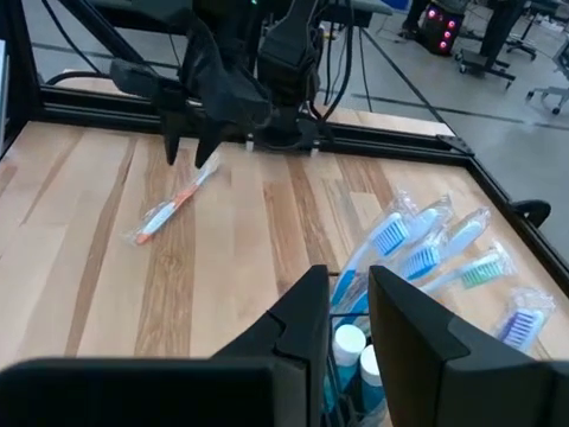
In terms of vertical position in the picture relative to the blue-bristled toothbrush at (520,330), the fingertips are further up.
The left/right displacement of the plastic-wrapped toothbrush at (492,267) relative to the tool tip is 116mm to the right.
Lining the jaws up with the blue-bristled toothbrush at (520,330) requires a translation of 106mm to the right and 79mm down.
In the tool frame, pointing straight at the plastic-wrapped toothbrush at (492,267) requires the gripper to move down.
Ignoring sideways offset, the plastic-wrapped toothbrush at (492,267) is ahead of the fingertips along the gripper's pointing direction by 143mm.
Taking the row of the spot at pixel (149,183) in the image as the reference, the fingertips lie below it.
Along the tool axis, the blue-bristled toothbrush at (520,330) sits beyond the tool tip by 80mm.
